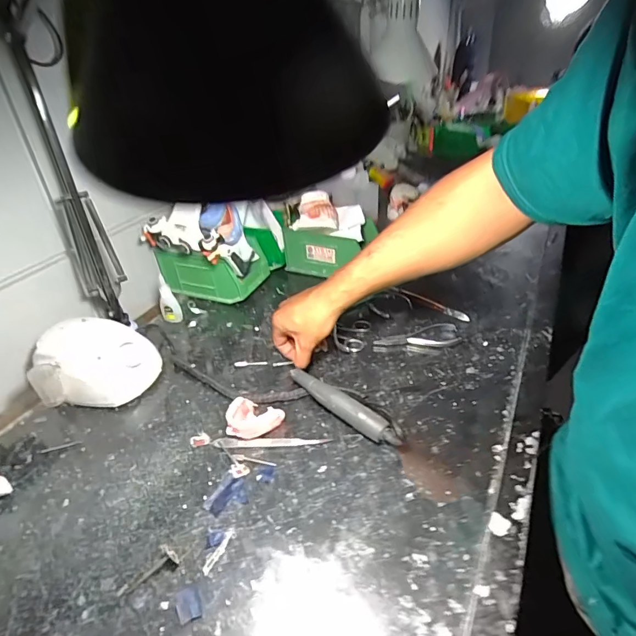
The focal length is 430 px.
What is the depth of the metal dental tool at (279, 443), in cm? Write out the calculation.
Edge pixels: (210, 443), (327, 443)
True size across the line of sight ≈ 13.7 cm
Size in the image = 327 − 210 = 117 px
Depth = focal length × true size / size in the image = 430 × 13.7 / 117 = 50.4 cm
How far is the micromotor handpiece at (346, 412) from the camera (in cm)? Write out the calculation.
Edge pixels: (291, 369), (401, 445)
True size across the line of sight ≈ 16.3 cm
Size in the image = √((401 − 291)² + (445 − 369)²) = 134 px
Depth = focal length × true size / size in the image = 430 × 16.3 / 134 = 52.3 cm
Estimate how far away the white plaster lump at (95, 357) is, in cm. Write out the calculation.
Edge pixels: (28, 370), (162, 370)
True size across the line of sight ≈ 18.2 cm
Size in the image = 162 − 28 = 134 px
Depth = focal length × true size / size in the image = 430 × 18.2 / 134 = 58.4 cm
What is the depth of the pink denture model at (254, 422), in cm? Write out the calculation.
Edge pixels: (225, 417), (284, 417)
True size across the line of sight ≈ 7.2 cm
Size in the image = 284 − 225 = 59 px
Depth = focal length × true size / size in the image = 430 × 7.2 / 59 = 52.5 cm
